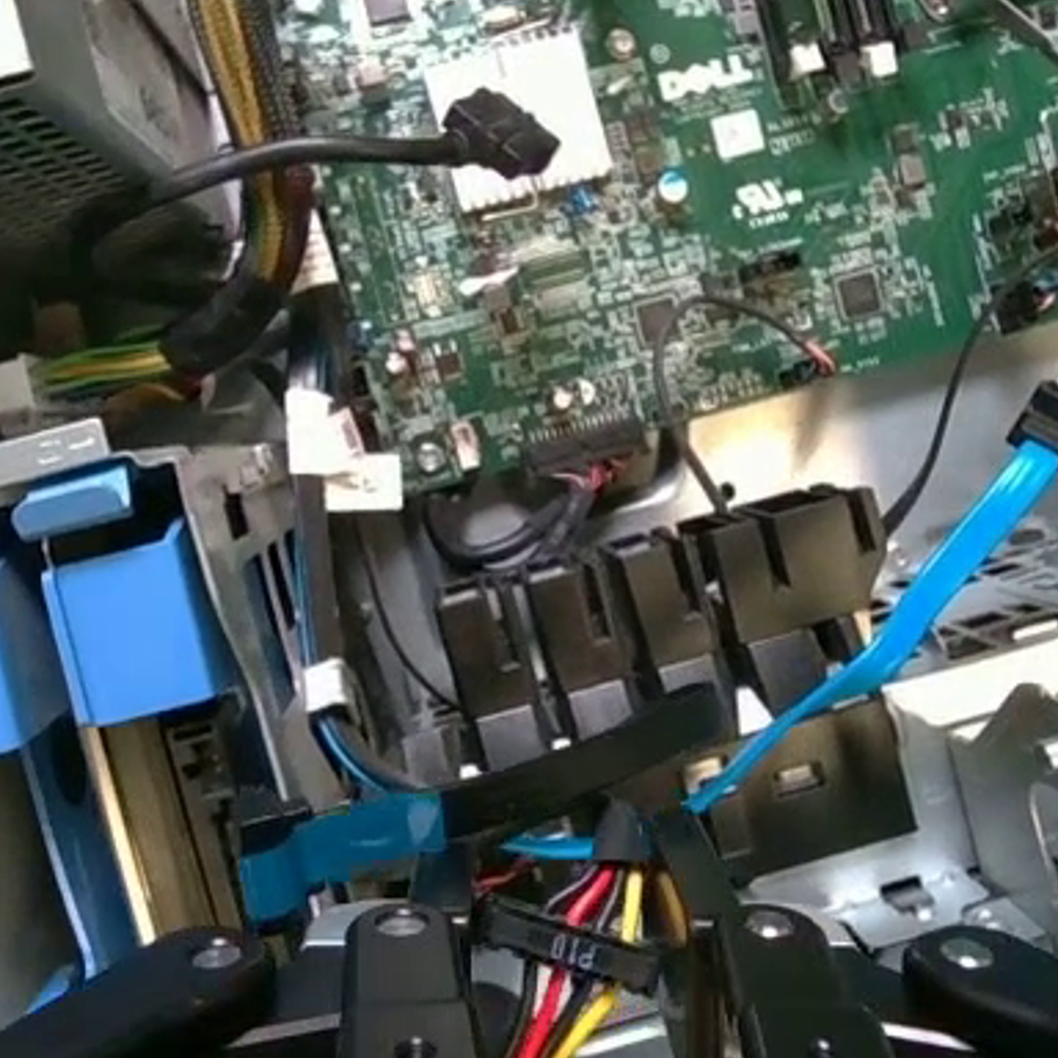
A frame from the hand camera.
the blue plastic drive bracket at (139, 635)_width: 2.4 cm.
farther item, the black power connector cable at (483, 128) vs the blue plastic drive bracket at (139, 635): The black power connector cable.
